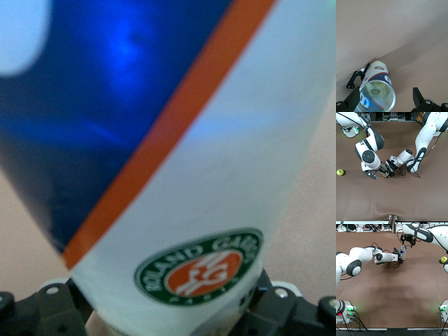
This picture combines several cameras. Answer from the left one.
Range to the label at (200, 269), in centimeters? 6.0 cm.
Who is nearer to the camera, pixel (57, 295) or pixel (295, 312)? That would be pixel (295, 312).
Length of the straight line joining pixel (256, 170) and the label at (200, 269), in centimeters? 2.6 cm or so.
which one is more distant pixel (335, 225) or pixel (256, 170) The farther one is pixel (335, 225).
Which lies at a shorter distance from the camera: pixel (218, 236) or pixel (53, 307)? I'd say pixel (218, 236).
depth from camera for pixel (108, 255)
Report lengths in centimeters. About 6.2 cm from the camera.
